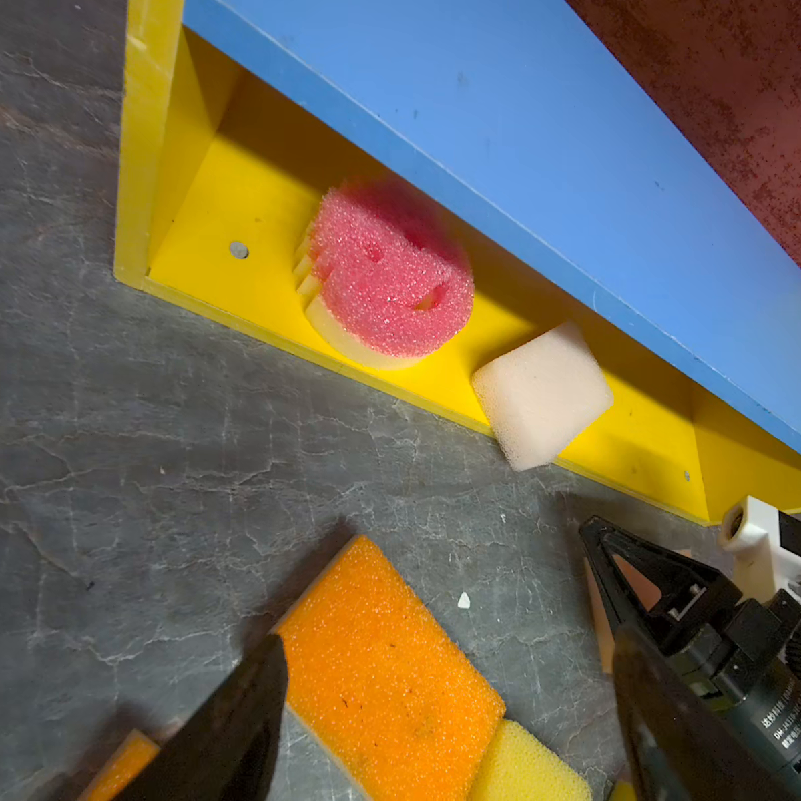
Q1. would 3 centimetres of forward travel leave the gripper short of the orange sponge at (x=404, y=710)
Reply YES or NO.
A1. YES

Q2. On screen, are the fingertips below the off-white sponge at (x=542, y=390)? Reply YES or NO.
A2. YES

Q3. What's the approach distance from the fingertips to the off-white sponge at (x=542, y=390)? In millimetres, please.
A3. approximately 212 millimetres

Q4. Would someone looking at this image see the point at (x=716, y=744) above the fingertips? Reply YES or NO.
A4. NO

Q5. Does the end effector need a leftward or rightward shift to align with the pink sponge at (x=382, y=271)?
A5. left

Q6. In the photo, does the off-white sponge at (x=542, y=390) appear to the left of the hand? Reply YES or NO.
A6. NO

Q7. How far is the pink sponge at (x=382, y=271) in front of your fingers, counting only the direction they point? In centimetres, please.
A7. approximately 18.5 centimetres

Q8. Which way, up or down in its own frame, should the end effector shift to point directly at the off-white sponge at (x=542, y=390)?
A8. down

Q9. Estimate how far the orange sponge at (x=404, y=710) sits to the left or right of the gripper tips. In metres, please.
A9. left by 0.020 metres

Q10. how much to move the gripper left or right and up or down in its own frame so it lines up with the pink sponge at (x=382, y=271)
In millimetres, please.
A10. left by 34 millimetres / up by 36 millimetres

